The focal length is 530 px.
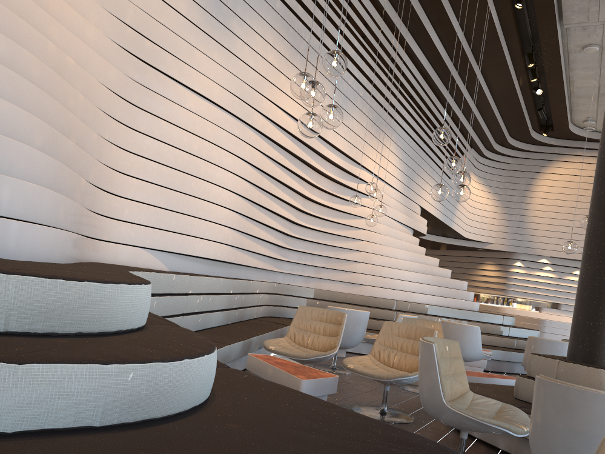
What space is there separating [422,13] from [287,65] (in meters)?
3.83

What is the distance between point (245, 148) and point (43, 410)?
4665 millimetres

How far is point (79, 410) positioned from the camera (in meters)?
1.25

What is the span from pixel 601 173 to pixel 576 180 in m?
12.7

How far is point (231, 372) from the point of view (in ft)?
7.54

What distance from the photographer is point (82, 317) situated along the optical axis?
158 cm

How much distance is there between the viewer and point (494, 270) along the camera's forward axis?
644 inches

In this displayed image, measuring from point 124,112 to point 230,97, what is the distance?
140 centimetres

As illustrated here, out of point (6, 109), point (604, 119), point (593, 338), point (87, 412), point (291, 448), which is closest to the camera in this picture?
point (87, 412)

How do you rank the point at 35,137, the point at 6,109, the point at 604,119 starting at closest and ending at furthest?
1. the point at 6,109
2. the point at 35,137
3. the point at 604,119

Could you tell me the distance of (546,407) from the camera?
6.88 ft

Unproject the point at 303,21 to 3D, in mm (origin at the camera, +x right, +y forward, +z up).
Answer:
(12, 6487, 2357)

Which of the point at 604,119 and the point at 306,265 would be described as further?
the point at 306,265

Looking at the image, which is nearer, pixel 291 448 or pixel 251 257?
pixel 291 448

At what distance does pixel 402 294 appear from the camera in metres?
9.08

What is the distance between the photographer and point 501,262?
52.7 ft

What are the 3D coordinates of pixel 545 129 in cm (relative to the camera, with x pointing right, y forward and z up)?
(640, 1455, 254)

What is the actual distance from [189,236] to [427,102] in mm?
7347

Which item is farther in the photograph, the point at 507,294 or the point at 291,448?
the point at 507,294

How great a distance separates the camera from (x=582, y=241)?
15.1 metres

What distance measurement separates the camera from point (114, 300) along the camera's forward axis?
169cm

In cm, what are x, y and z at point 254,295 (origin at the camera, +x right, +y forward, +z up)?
(-65, 711, -92)

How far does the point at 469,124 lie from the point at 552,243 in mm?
4566
